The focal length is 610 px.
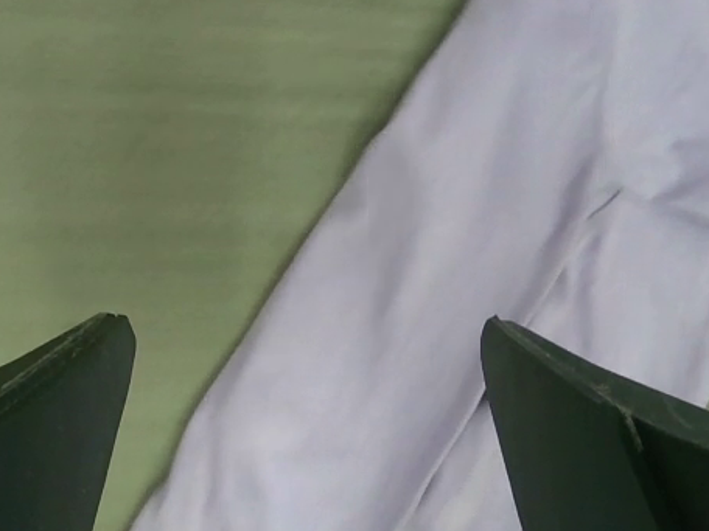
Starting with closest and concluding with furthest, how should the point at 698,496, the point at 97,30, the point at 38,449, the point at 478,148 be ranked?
the point at 698,496 → the point at 38,449 → the point at 97,30 → the point at 478,148

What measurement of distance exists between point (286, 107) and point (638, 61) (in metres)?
0.178

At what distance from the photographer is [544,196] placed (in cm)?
30.6

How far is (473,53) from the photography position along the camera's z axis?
0.292 meters

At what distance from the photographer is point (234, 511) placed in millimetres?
284

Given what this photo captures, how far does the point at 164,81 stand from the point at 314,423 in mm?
171

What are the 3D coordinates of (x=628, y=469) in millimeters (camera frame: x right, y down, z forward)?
(37, 27, 84)

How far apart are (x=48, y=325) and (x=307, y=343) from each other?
0.116 meters

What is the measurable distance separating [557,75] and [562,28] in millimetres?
23

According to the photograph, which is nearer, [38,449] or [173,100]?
[38,449]

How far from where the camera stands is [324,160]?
0.931ft

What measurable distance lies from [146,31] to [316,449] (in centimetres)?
20.6

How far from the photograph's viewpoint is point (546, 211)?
30.6 cm

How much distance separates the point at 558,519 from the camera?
10.7 cm

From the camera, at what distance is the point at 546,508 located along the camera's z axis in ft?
0.367

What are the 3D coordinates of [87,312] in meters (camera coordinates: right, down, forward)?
(-0.120, 0.021, 0.268)

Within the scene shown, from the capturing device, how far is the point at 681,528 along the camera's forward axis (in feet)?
0.237

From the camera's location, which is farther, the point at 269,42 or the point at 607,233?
the point at 607,233

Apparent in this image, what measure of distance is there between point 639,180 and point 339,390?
0.184m

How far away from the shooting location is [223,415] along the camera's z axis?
280mm

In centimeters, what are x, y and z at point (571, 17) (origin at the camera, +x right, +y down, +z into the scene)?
(10.5, -12.1, 30.0)

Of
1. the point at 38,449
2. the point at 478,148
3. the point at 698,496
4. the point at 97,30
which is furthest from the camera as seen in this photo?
the point at 478,148

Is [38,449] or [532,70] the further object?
[532,70]
